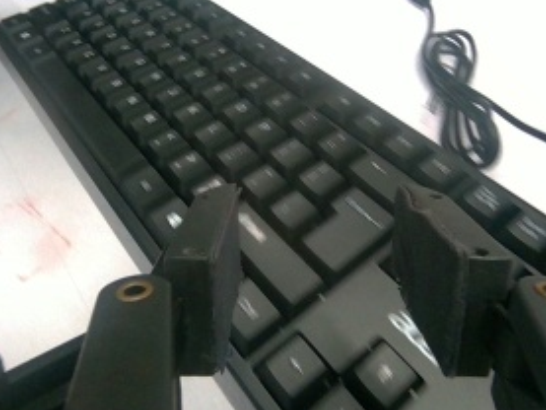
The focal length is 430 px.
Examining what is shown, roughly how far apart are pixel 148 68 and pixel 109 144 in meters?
0.059

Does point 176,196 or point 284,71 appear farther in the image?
point 284,71

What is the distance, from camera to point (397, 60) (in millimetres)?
264

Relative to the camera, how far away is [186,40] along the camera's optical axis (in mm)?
250

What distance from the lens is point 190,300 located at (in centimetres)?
7.5

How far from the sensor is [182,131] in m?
0.202

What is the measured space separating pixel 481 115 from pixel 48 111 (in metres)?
0.217

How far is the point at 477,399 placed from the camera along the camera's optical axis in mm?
126

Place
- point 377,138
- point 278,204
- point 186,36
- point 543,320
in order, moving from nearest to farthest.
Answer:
point 543,320 < point 278,204 < point 377,138 < point 186,36

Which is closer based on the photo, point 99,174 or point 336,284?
point 336,284

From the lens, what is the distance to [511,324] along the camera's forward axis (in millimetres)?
68

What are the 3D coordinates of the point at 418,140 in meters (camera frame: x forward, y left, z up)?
(0.185, -0.064, 0.028)

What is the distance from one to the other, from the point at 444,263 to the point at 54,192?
0.187 metres

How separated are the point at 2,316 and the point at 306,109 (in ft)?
0.506

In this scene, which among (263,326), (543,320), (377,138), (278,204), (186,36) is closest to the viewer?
(543,320)

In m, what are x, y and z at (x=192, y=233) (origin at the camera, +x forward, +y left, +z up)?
(0.081, 0.015, -0.005)

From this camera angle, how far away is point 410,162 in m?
0.179

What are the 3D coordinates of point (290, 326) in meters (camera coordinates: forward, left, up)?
(0.142, -0.006, -0.040)

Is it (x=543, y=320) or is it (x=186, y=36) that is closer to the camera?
(x=543, y=320)

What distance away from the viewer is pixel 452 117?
22.3 cm

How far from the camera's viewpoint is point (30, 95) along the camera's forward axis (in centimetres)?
25.4

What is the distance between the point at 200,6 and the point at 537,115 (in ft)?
0.693

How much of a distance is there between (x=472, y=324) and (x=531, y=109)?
0.673 ft
